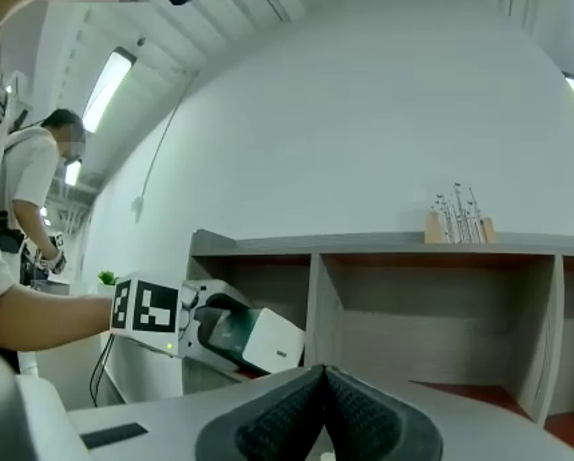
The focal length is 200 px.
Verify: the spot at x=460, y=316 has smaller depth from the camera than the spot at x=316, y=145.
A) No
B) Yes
B) Yes
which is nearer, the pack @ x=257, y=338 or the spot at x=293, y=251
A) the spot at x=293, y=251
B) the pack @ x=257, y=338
B) the pack @ x=257, y=338
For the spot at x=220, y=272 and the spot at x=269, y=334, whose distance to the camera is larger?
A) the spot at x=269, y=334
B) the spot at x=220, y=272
B) the spot at x=220, y=272
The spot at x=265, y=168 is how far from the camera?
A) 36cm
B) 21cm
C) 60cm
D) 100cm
C) 60cm
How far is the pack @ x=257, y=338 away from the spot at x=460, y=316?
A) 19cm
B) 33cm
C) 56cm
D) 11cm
B) 33cm
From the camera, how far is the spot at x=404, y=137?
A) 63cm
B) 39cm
B) 39cm
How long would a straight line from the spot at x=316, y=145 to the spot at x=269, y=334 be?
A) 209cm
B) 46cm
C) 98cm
B) 46cm
